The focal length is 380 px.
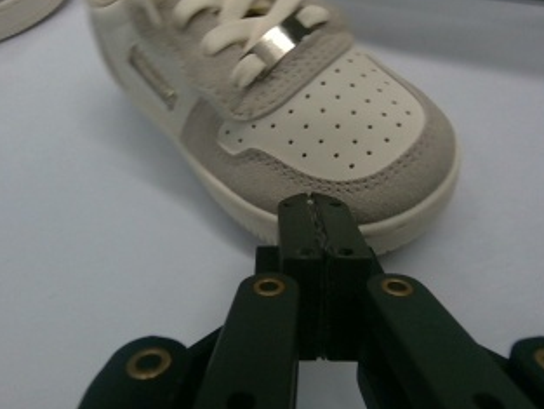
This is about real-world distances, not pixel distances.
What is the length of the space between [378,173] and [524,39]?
0.138 meters

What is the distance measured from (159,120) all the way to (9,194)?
0.270 feet

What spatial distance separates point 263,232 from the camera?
112 mm

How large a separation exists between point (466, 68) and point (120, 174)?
0.531ft

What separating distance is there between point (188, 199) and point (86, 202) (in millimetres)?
46

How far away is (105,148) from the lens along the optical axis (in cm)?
17.6

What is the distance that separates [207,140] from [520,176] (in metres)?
0.113

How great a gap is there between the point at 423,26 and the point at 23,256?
21.1cm

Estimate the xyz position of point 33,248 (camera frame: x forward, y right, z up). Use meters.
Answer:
(0.152, -0.095, -0.017)

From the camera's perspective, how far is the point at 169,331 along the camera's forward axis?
0.410ft

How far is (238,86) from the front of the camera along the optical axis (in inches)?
4.87

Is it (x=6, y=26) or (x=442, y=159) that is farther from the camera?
(x=6, y=26)

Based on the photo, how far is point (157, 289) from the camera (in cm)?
13.4

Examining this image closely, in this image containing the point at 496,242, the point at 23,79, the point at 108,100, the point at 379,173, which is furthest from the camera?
the point at 23,79

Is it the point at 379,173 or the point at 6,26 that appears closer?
the point at 379,173

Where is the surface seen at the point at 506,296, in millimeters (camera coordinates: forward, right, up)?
(114, 72, -28)

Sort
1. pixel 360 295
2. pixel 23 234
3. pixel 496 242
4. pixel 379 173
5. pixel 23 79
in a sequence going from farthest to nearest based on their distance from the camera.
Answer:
pixel 23 79
pixel 23 234
pixel 496 242
pixel 379 173
pixel 360 295

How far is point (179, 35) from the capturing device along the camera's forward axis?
0.422 feet

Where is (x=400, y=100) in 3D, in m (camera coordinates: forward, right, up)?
(0.108, 0.037, 0.030)

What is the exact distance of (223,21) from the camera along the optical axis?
0.416 ft

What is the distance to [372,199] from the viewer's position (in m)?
0.096

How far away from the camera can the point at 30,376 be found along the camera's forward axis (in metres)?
0.124

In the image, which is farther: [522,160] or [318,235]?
[522,160]
